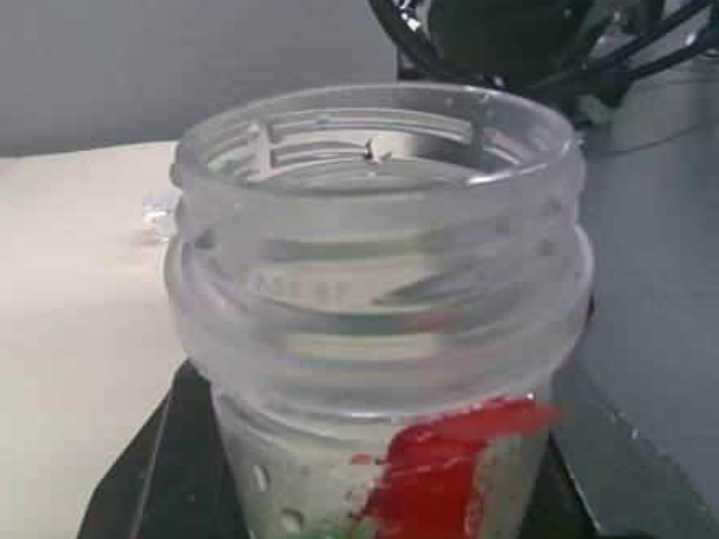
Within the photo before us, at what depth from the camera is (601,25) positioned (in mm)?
278

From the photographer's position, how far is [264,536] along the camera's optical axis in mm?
64

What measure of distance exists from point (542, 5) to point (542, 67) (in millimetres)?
28

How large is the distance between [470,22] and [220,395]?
24.7 cm

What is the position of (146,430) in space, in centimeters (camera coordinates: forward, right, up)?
(6.6, -2.2, -1.7)

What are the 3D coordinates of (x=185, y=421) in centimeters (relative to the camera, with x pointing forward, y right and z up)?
(6.6, -1.8, -1.6)

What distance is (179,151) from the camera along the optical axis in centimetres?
6.4

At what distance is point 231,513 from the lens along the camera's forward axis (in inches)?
2.40

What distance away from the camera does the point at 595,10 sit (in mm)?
269

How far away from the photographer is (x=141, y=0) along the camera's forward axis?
1.925ft

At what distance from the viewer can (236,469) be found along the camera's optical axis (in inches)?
2.47

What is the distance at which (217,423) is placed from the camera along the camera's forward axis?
66 millimetres
